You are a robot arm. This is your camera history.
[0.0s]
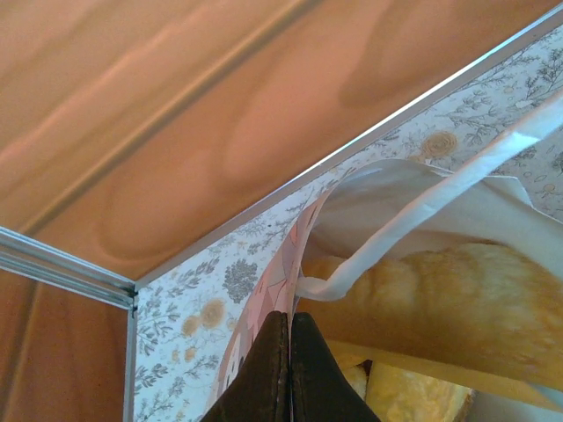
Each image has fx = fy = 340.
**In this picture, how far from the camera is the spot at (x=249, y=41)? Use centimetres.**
Around 37.8 cm

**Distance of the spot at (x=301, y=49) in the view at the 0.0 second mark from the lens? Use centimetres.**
Around 39.9 cm

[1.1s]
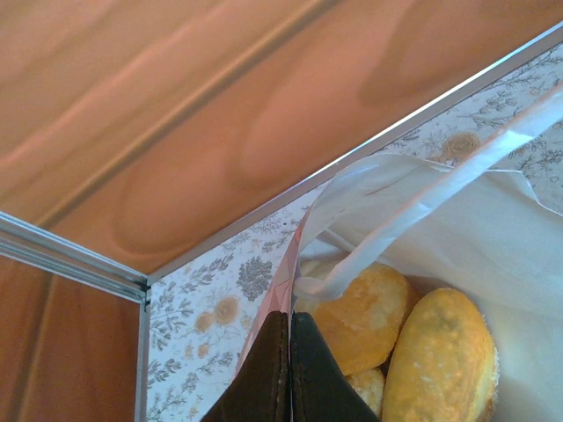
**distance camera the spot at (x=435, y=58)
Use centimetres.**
Around 42.8 cm

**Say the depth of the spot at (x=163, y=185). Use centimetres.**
Around 48.8 cm

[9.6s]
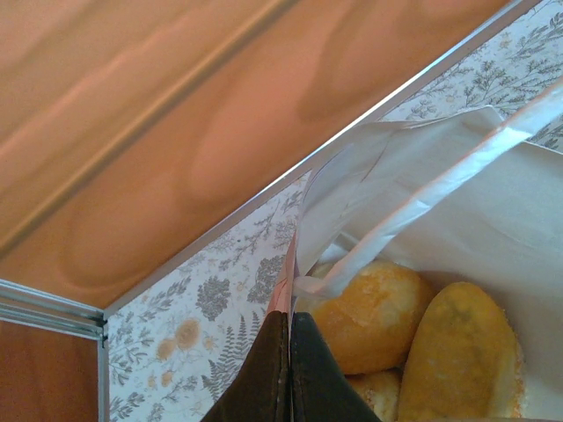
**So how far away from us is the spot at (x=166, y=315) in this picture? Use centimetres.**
Around 49.1 cm

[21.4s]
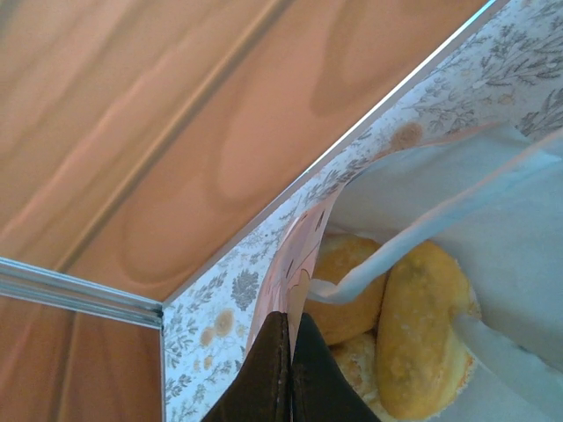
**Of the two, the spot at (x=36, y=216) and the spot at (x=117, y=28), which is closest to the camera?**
The spot at (x=117, y=28)

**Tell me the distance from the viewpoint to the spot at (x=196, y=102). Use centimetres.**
Around 43.9 cm

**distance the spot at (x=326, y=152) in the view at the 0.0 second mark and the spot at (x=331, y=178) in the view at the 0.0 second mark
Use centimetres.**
Around 6.7 cm

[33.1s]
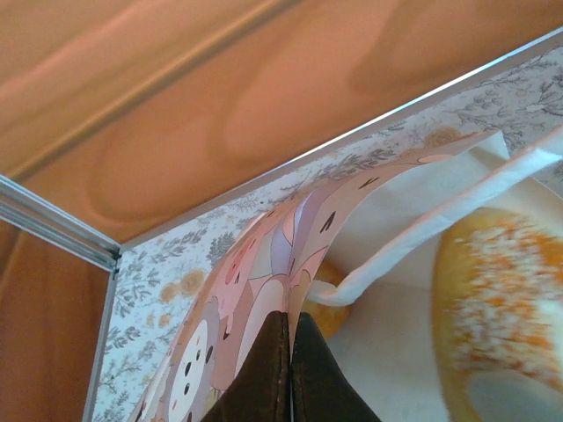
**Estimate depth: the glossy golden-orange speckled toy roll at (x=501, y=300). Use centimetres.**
Around 15.3 cm

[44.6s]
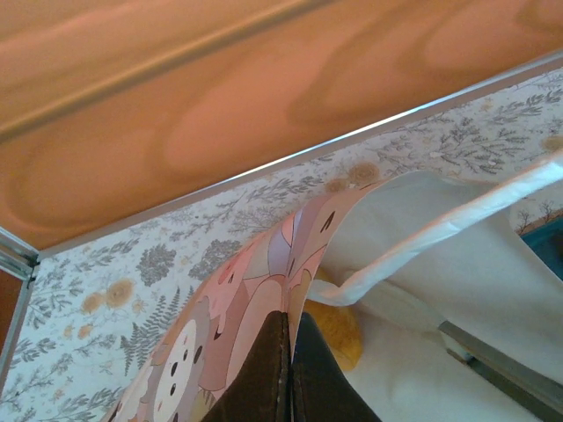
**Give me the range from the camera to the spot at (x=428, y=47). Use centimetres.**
Around 46.1 cm

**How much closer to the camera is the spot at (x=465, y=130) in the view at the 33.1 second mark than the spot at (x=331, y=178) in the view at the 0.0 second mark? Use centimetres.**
7.9 cm

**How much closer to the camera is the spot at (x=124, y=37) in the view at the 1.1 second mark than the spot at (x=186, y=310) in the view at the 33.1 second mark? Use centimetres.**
9.2 cm

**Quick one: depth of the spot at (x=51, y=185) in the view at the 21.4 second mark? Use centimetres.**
Around 46.0 cm

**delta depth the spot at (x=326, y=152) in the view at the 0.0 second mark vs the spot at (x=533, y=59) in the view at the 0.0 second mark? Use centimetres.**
Around 12.6 cm

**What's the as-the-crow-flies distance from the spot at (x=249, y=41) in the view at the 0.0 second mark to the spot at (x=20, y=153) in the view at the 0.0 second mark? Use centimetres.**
Around 30.1 cm

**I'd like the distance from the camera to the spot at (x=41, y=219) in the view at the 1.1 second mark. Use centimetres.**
Around 48.3 cm

